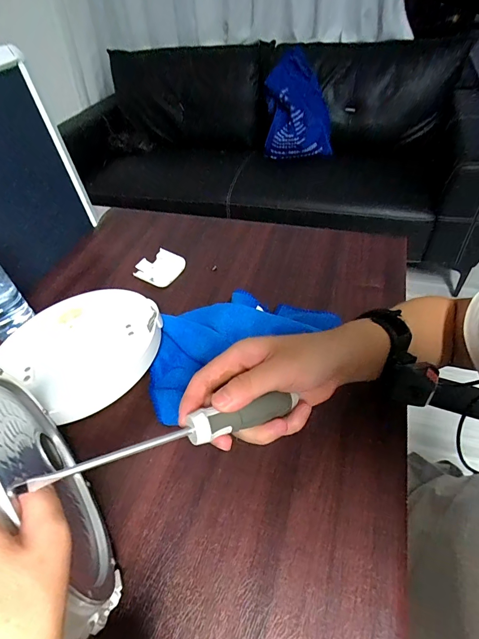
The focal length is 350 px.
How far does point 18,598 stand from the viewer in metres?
0.14

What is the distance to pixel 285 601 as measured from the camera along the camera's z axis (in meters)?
0.29

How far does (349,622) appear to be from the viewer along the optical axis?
278mm

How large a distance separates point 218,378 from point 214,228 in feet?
1.72

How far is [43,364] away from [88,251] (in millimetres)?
292

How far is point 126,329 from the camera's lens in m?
0.46

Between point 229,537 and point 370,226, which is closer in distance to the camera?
point 229,537

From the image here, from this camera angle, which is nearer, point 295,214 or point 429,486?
point 429,486

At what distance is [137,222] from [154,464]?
53.0 centimetres

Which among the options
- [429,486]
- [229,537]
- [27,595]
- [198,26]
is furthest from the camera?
[198,26]

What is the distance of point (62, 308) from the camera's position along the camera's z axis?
485 millimetres

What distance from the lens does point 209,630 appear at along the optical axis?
281 mm

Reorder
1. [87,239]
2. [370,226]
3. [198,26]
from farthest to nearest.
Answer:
[198,26]
[370,226]
[87,239]

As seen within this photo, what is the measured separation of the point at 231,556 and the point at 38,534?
204 millimetres

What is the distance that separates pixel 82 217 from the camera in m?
0.69

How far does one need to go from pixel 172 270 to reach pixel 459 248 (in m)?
1.35

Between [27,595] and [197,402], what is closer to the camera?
[27,595]

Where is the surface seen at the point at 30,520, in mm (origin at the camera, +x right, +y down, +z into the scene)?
(-105, 101, 176)

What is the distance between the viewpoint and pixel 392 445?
329 mm

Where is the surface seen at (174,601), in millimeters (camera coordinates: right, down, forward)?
(-55, 238, 296)

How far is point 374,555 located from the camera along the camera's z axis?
306mm

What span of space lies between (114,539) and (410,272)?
1593 mm

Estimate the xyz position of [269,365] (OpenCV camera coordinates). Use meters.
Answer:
(0.021, 0.032, 0.245)
